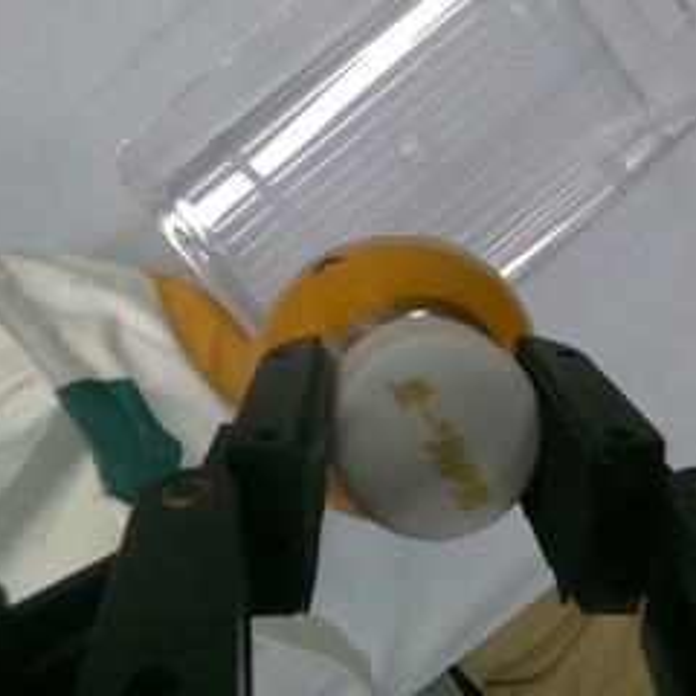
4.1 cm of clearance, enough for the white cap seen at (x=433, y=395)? yes
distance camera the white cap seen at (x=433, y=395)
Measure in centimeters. 8.8
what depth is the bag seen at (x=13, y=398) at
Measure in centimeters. 27.4
